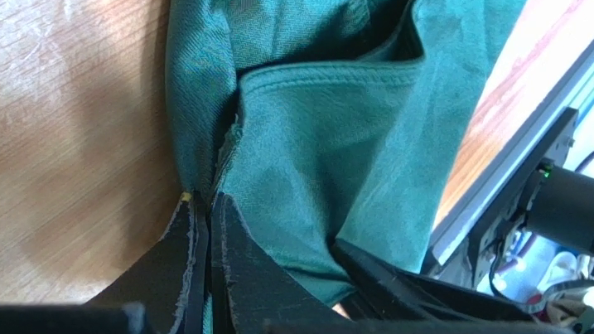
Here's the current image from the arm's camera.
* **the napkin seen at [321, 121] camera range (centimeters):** 20
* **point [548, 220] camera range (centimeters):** 49
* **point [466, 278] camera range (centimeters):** 47
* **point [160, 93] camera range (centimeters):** 15
